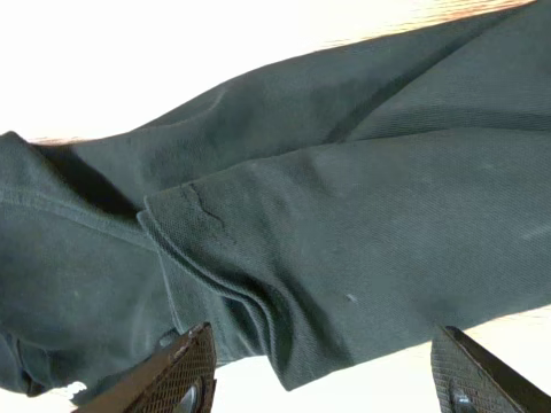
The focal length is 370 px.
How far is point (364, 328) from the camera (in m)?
0.192
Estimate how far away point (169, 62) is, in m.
0.216
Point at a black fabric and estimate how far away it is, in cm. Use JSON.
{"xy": [382, 176], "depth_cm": 17.7}
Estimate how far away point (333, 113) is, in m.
0.195
